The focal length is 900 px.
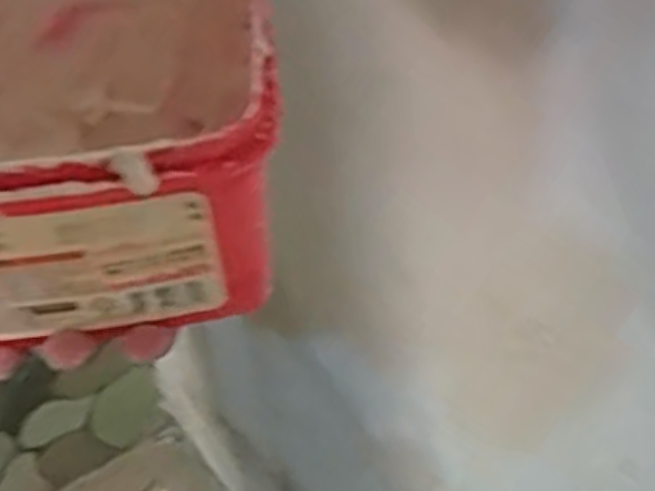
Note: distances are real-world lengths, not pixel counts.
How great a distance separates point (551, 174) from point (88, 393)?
1.04 m

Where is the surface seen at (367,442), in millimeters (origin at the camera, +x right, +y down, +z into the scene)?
(38, 168, 767)

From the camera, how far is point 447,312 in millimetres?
564

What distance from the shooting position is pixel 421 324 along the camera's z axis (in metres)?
0.60

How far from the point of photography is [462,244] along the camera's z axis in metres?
0.51

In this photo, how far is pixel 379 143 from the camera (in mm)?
528

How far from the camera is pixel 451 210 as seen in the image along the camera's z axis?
0.50m

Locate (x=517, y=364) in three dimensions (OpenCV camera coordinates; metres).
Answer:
(0.116, 0.071, 0.527)

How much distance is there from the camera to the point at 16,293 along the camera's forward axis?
0.973 feet

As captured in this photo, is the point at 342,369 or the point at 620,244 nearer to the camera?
the point at 620,244

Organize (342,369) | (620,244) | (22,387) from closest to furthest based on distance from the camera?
1. (620,244)
2. (342,369)
3. (22,387)

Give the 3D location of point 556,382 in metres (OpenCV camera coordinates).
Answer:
(0.133, 0.079, 0.502)

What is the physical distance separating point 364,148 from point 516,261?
5.05 inches

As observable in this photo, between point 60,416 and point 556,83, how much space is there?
42.20 inches

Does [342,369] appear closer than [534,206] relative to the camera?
No

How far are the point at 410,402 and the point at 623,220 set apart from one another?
31.3 cm

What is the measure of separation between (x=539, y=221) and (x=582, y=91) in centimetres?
8.7

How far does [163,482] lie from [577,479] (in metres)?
0.94

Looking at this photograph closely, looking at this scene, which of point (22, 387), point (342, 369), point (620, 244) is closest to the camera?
point (620, 244)

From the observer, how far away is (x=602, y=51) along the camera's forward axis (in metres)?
0.35

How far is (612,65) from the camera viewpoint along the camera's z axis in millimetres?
346

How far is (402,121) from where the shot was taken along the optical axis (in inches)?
19.35
